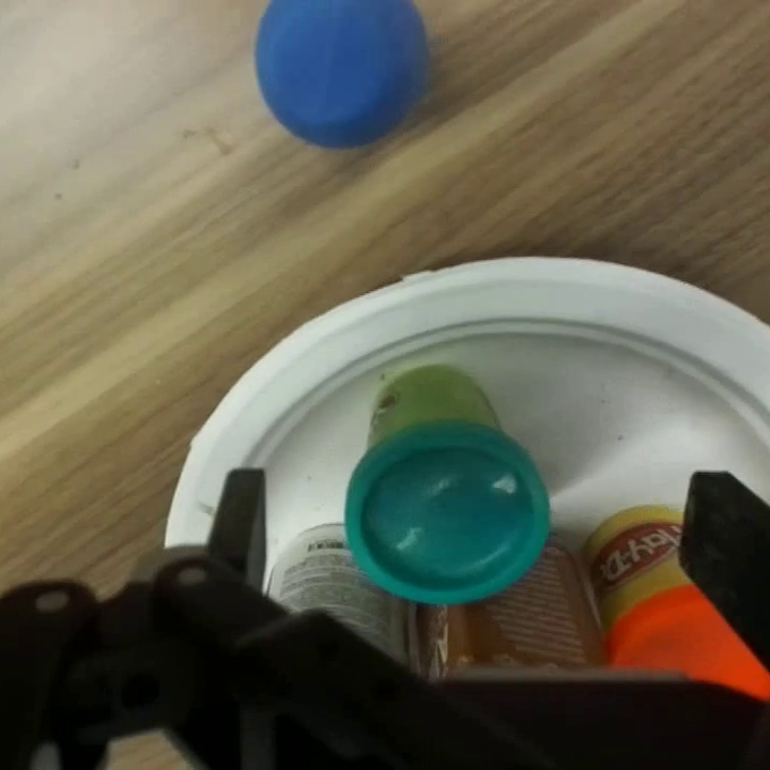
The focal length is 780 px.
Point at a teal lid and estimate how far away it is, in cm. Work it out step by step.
Location: (447, 501)
Endpoints: (345, 512), (549, 512)
Size in the image = 549 − 345 = 204 px
Real size ≈ 4.9 cm
Depth = focal length × real size / size in the image = 780 × 4.9 / 204 = 18.7 cm
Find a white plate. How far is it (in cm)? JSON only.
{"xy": [647, 386], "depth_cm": 23.0}
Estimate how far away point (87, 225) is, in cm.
22.5
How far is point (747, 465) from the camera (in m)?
0.236
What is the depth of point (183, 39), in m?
0.203
